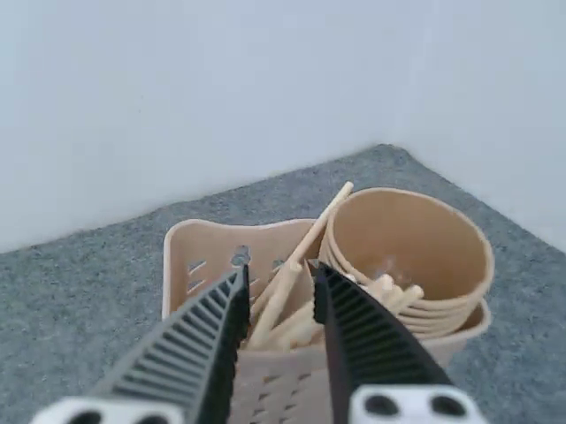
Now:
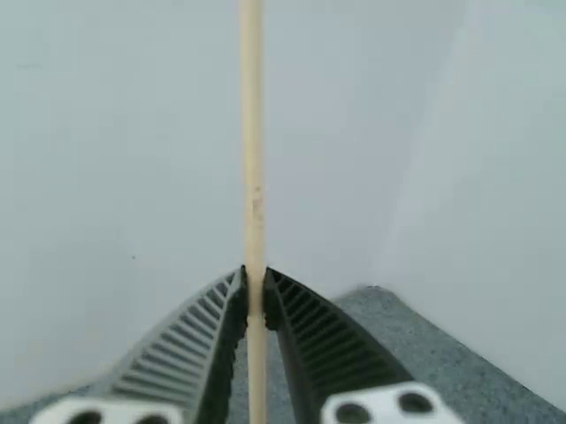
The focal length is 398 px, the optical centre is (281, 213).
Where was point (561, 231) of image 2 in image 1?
out of view
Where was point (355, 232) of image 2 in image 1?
[369, 84]
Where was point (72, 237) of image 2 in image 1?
[77, 69]
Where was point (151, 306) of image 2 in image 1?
[166, 151]
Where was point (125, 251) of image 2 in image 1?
[132, 89]
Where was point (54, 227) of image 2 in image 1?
[58, 57]
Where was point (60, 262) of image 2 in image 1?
[70, 97]
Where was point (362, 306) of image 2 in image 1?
[373, 163]
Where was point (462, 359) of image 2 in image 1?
[469, 207]
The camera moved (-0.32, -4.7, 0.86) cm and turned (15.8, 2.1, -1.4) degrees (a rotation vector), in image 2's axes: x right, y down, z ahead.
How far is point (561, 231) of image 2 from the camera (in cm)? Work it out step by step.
Same point in image 1: out of view, so can't triangulate
Depth ≈ 47.7 cm
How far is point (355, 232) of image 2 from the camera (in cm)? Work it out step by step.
Same point in image 1: (369, 84)
Lens distortion: small
With the camera's turn undone = (369, 84) rotated by (-15.8, -2.1, 1.4) degrees = (352, 200)
Parallax in y = 200 − 232 = -32 px
Pixels from centre = 200 − 213 = -13 px
Depth = (focal length × move down − pixels from centre × move ahead) / parallax = (398 × (-4.7) − (-13) × 0.86) / (-32) = (-1870.6 − (-11.18)) / (-32) = -1859.42 / (-32) = 58.1 cm
